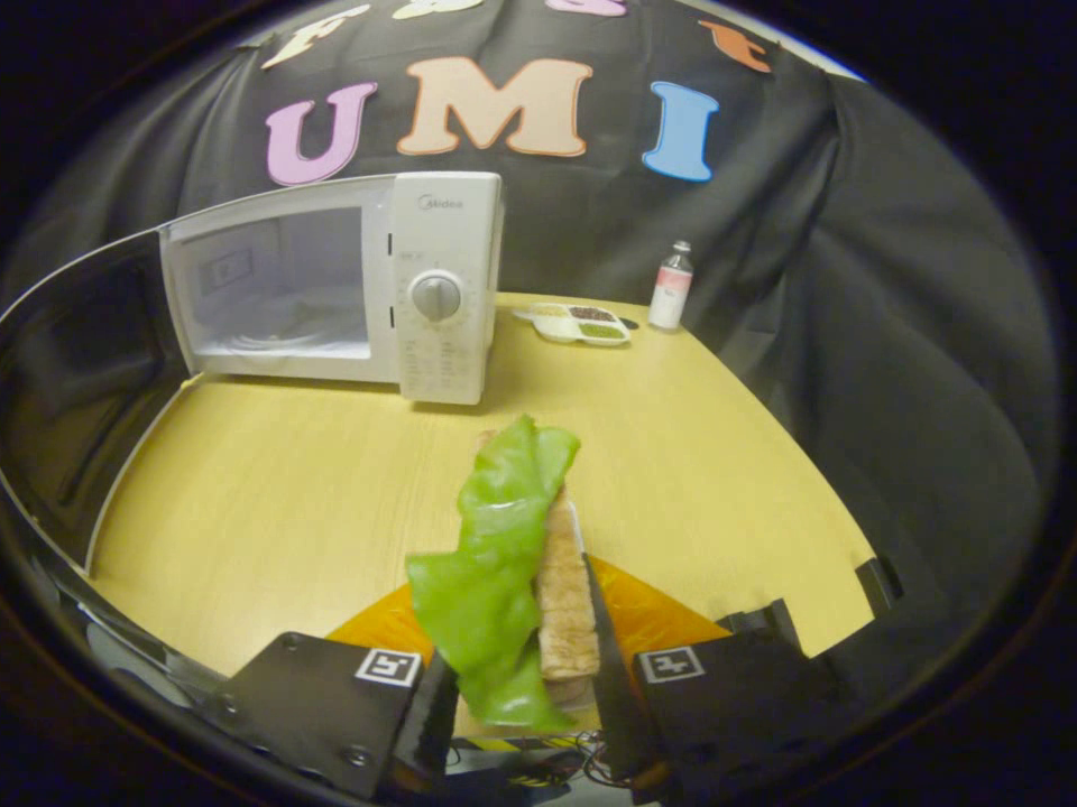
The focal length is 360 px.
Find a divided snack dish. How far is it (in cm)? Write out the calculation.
Pixel: (577, 326)
Edge pixels: (521, 319), (628, 329)
Size in pixels = √((628 − 521)² + (329 − 319)²) = 107 px
True size ≈ 18.4 cm
Distance = focal length × true size ÷ size in pixels = 360 × 18.4 ÷ 107 = 61.9 cm
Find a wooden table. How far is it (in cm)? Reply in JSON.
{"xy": [274, 492], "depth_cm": 24.7}
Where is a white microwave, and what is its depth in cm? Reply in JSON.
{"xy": [331, 291], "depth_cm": 33.8}
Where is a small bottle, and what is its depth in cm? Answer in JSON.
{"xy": [669, 289], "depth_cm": 58.3}
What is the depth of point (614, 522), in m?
0.267
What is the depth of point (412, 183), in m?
0.219
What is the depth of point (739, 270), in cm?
68.2
